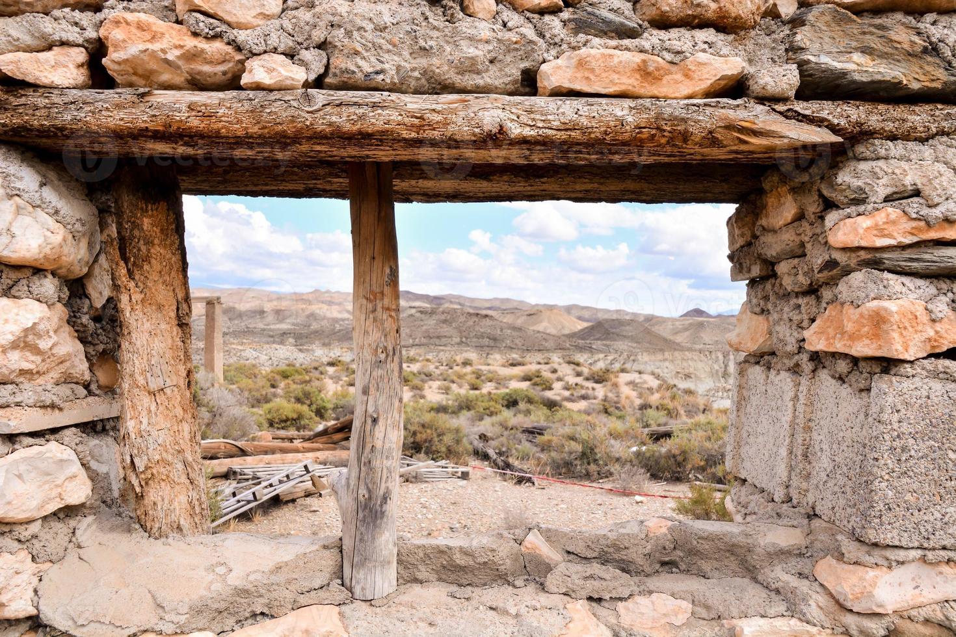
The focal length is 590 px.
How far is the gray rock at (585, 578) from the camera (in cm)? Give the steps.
Endpoints: (544, 582), (637, 587)
Real span: about 37.8 cm
Span in pixels = sqrt((637 - 544)^2 + (587 - 582)^2) = 93 px
Depth = focal length * real span / span in pixels = 590 * 37.8 / 93 = 239.8 cm
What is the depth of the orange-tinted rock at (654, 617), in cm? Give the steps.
Endpoints: (618, 603), (686, 621)
Real span: about 27.6 cm
Span in pixels = sqrt((686 - 618)^2 + (621 - 603)^2) = 70 px
Depth = focal length * real span / span in pixels = 590 * 27.6 / 70 = 232.6 cm
